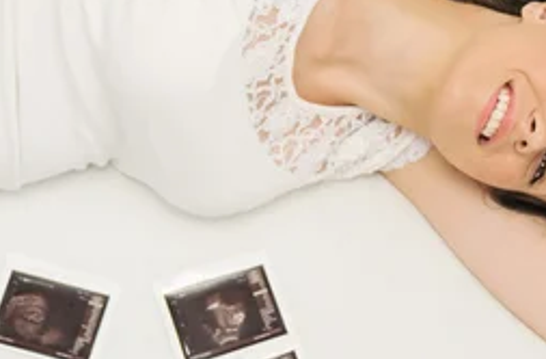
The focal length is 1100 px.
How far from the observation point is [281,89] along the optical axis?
4.43ft

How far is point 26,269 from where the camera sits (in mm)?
1470

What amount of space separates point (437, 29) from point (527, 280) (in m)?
0.37

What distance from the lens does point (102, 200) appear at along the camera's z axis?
1.54 metres

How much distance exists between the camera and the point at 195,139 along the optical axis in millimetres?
1335

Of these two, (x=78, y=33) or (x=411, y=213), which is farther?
(x=411, y=213)

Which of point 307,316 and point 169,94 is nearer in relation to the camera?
point 169,94

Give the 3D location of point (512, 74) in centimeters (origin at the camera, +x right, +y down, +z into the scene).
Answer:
(27, -12, 131)

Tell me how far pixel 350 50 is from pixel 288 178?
0.19 m

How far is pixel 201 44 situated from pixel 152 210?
354 millimetres

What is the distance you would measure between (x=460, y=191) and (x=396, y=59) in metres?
0.25

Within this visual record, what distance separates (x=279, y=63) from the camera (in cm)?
133

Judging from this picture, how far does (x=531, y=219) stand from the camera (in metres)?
1.51

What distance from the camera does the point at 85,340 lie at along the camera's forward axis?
1.46 m

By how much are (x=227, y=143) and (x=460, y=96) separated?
278 millimetres

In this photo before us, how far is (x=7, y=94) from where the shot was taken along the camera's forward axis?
1356 mm

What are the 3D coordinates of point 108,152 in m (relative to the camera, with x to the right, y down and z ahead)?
(-0.22, -0.04, 1.47)

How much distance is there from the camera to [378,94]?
1425 millimetres

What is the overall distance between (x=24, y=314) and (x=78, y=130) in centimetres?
26

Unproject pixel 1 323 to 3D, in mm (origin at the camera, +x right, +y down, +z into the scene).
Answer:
(-361, 192, 1441)
